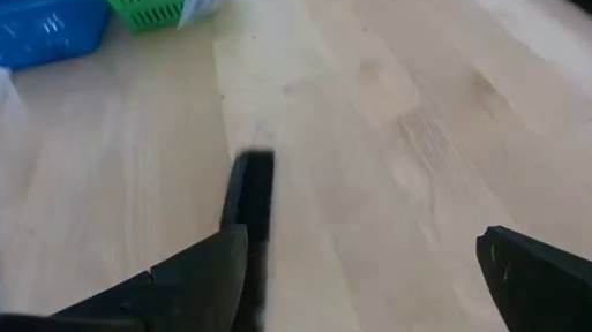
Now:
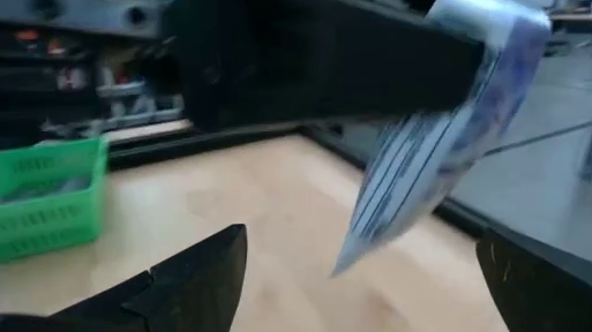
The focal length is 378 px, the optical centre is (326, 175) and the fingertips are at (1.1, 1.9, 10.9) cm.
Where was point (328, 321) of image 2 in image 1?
[426, 95]
